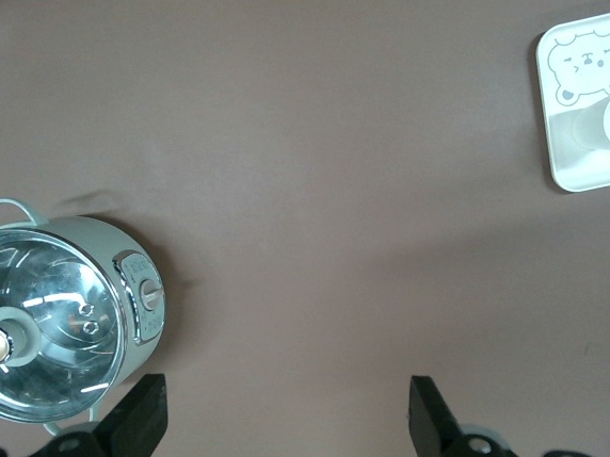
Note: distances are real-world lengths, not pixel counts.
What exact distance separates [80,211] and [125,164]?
9.8cm

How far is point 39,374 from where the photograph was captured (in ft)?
1.71

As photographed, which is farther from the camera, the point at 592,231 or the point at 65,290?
the point at 592,231

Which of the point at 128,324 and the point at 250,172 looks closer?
the point at 128,324

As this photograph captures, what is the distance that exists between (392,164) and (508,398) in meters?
0.39

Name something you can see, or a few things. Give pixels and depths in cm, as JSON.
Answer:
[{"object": "tray", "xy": [582, 158], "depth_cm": 55.8}]

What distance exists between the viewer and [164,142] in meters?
0.59

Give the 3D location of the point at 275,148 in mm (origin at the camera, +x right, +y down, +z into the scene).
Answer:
(-41, -112, 586)

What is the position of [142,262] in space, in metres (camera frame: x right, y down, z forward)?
(-0.215, 0.045, 0.548)

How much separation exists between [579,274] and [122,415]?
2.098 ft

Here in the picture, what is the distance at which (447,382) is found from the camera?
604 mm

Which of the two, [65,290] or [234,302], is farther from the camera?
[234,302]

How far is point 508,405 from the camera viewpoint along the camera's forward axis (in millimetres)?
602

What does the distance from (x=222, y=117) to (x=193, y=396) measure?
1.383 feet

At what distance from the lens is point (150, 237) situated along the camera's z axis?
1.999 ft

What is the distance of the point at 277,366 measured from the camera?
618 mm

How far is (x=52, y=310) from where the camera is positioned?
0.51 metres

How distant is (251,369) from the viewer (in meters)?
0.62
